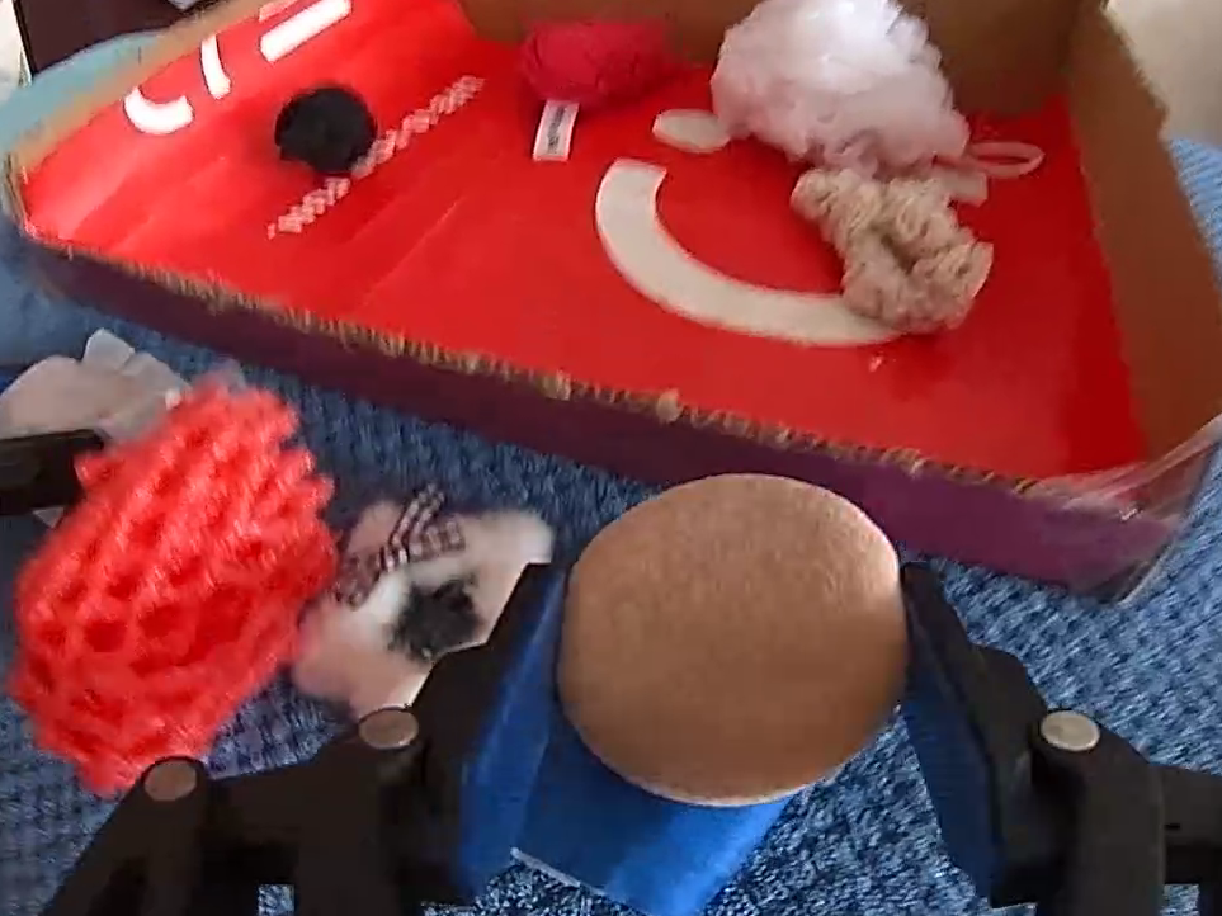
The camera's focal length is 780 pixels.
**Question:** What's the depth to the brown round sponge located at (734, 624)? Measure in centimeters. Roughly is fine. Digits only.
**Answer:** 11

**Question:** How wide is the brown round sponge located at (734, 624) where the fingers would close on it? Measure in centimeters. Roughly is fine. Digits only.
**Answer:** 5

